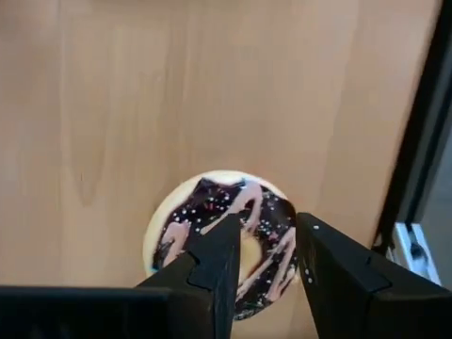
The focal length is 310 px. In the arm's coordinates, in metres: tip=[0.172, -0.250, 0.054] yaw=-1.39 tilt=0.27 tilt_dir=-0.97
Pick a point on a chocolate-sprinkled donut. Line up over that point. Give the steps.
Chocolate-sprinkled donut: pixel (220, 200)
Going straight down, the gripper lands at: (228, 189)
Error right in the picture ~ -0.004 m
Error up in the picture ~ -0.004 m
Picture right, in the arm's axes = (cos(yaw), sin(yaw)) = (cos(-1.39), sin(-1.39)) = (0.180, -0.984)
Picture up, in the arm's axes = (-sin(yaw), cos(yaw)) = (0.984, 0.180)
Move = error right * picture right + error up * picture up = -0.004 * (0.180, -0.984) + (-0.004) * (0.984, 0.180) = (-0.005, 0.003) m
Goal = tip + move = (0.172, -0.250) + (-0.005, 0.003) = (0.167, -0.247) m
Distance to move = sqrt((-0.005)**2 + 0.003**2) = 0.006 m
Lined up already (within 0.02 m)? 0.006 < 0.02, so yes
